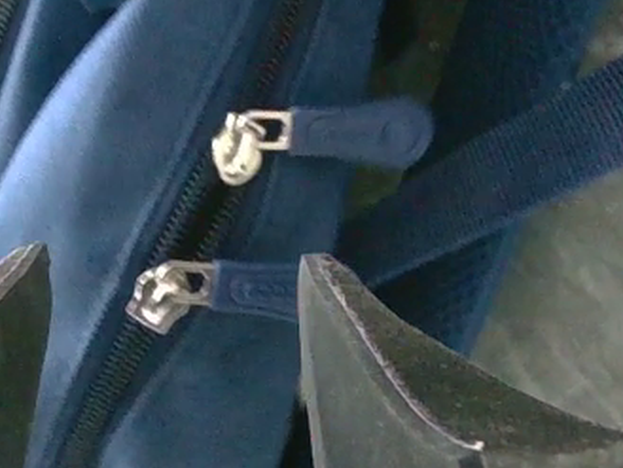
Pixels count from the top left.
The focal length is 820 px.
From the viewpoint of this photo, pixel column 345, row 306 is eleven centimetres away.
The distance between the lens and pixel column 309, row 101 is seventeen centimetres.
Checking pixel column 608, row 402 against pixel column 254, row 290, the one with less depth is pixel column 254, row 290.
From the viewpoint of this photo, pixel column 453, row 307 is twenty-one centimetres away.
The camera depth at pixel column 436, row 448 is six centimetres.
The range from the camera to pixel column 137, row 364 is seventeen centimetres.
Pixel column 608, row 402 lies at a distance from pixel column 254, row 290 of about eleven centimetres.
